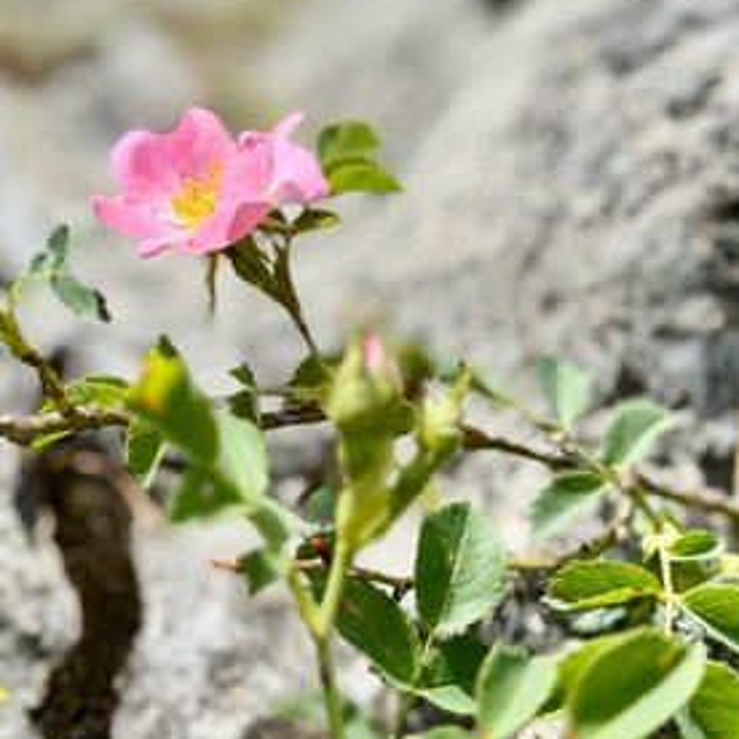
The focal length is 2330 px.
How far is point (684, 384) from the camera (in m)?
0.439
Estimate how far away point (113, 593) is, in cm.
42.8
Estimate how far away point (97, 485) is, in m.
0.447
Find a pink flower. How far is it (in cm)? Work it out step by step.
Position in the image: (204, 183)
Endpoints: (95, 204), (319, 164)
Size in pixels = √((319 − 95)² + (204 − 164)²) = 228 px
Real size ≈ 3.6 cm
Distance = focal length × real size ÷ size in pixels = 2330 × 3.6 ÷ 228 = 36.8 cm
